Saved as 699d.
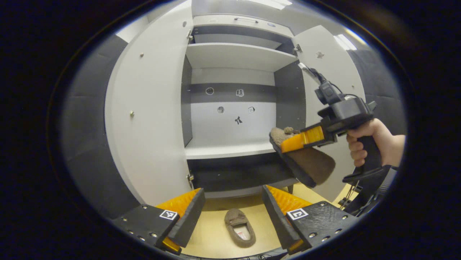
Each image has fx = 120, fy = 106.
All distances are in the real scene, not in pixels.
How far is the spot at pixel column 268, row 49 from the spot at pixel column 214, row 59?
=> 26.1cm.
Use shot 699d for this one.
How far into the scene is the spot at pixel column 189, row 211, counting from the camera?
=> 8.3cm.
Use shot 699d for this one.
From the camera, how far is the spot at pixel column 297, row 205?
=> 7.9cm.
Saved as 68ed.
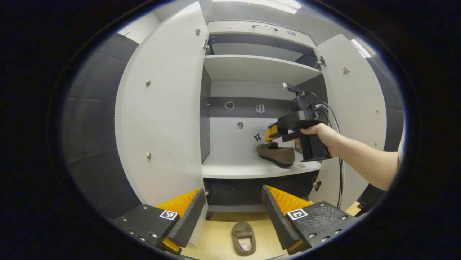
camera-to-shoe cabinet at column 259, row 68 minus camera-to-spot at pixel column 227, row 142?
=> -17.2cm.
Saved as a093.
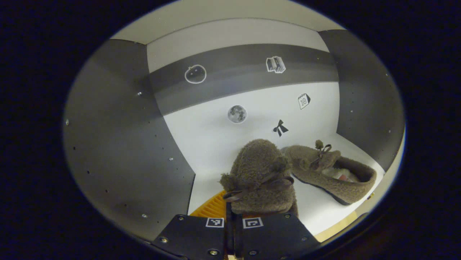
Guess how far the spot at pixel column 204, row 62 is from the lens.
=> 18.4cm.
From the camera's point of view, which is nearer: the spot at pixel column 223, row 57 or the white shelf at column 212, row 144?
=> The spot at pixel column 223, row 57.
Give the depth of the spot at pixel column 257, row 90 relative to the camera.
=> 22.0cm.
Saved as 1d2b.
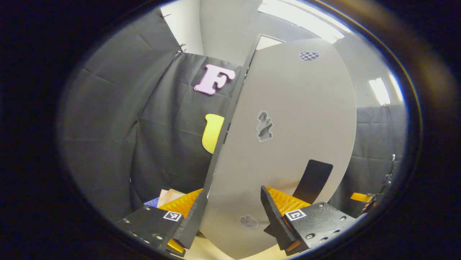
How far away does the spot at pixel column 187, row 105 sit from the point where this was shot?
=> 85.2cm.
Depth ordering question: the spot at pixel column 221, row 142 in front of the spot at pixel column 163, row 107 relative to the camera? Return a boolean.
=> True
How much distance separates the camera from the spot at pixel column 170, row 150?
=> 80.8cm.
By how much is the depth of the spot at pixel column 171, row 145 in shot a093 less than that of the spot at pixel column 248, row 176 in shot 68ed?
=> 17.7cm.
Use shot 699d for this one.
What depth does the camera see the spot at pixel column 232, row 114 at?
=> 60.9cm.
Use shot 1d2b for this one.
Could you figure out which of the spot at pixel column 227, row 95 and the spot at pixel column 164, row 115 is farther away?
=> The spot at pixel column 227, row 95.
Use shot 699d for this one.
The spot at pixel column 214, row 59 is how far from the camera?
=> 45.6cm.
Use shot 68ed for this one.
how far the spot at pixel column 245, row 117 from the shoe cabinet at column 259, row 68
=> 28.8cm.
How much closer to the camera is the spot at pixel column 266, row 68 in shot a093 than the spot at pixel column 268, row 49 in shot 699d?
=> 16.3cm.
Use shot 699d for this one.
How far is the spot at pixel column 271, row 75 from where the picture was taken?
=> 60.1cm.
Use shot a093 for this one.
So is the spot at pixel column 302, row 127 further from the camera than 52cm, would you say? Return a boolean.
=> False
